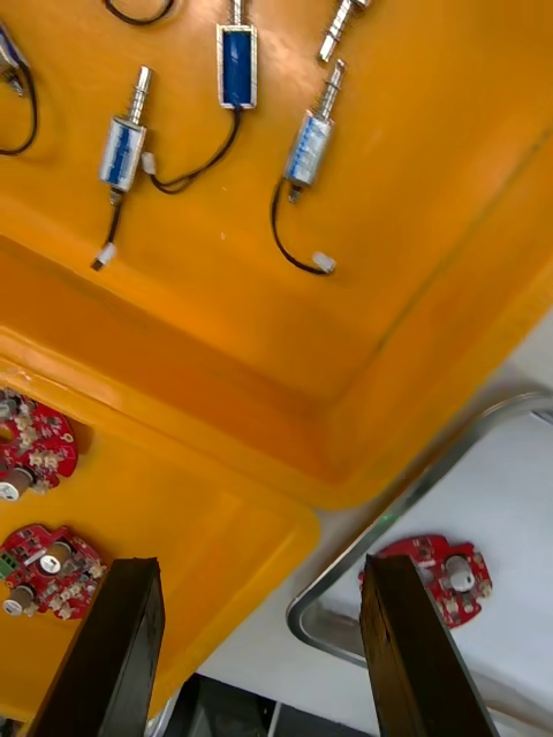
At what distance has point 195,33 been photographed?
0.195 m

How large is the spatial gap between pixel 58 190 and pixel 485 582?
37.3cm

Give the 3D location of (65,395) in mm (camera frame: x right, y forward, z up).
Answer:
(-92, 206, -18)

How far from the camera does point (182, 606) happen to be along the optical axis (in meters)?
0.338

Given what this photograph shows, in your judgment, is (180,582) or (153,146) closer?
(153,146)

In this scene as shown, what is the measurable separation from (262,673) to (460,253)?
1.314 feet

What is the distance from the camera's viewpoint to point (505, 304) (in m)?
0.180

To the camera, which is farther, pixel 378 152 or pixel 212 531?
pixel 212 531

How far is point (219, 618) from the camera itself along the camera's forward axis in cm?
27.4

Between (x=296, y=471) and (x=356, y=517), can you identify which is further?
(x=356, y=517)

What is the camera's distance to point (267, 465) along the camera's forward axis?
218 mm

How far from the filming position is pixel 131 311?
25.2cm

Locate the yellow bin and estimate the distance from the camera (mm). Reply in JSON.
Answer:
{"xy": [379, 207], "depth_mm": 225}

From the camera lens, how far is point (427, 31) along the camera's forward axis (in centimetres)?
19.2

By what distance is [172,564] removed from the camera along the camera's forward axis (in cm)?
34.9

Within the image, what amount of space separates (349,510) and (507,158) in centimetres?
23.1

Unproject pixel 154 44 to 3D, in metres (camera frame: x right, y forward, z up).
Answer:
(-0.049, 0.198, 0.138)

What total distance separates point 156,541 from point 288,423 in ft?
0.541
